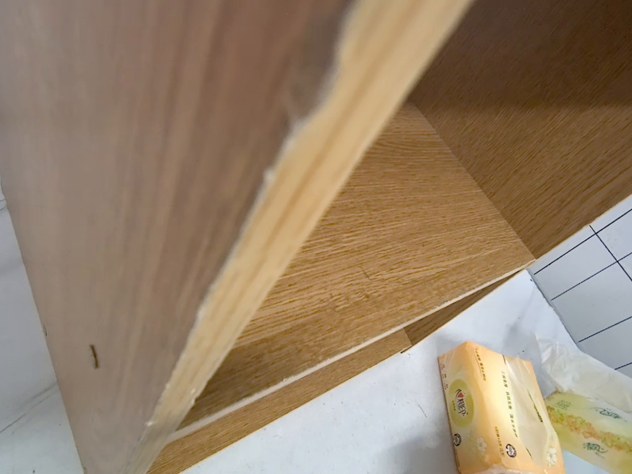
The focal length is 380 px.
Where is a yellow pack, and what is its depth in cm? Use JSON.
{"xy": [502, 433], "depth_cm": 34.9}
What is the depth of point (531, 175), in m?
0.281
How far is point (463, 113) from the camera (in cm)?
31.0
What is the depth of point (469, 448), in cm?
36.4
